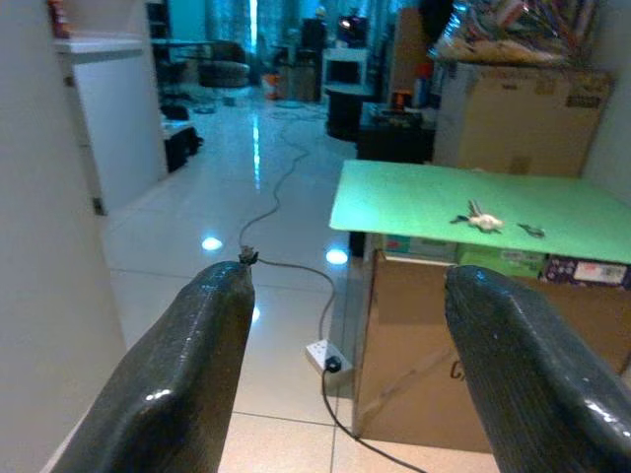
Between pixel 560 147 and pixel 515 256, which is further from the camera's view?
pixel 560 147

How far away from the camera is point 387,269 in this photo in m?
0.730

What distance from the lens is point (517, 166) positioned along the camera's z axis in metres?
1.026

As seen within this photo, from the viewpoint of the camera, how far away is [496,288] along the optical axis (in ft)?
0.274

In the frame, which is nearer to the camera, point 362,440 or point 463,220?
point 463,220

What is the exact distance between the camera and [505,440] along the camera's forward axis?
6.9cm

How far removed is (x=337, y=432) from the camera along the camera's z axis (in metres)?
0.954

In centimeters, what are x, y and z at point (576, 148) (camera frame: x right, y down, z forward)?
(64.7, -22.1, 99.2)

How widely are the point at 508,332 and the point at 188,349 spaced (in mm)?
56

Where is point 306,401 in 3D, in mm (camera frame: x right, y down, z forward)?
(-28, 421, 1021)

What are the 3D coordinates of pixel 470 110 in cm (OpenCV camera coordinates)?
(37.8, -31.0, 98.1)

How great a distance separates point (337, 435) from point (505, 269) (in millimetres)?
574

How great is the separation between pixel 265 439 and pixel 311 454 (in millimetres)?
111

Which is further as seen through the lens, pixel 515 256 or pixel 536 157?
pixel 536 157

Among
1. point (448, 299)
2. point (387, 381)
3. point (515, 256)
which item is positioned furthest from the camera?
point (387, 381)

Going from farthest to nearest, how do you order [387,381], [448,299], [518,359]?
1. [387,381]
2. [448,299]
3. [518,359]

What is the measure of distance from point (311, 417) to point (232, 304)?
39.46 inches

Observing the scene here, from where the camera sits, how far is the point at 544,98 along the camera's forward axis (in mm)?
951

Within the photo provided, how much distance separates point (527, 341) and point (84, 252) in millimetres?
956

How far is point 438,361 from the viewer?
2.645ft

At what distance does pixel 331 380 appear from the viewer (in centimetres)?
107.2

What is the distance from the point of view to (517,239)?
66.4 cm
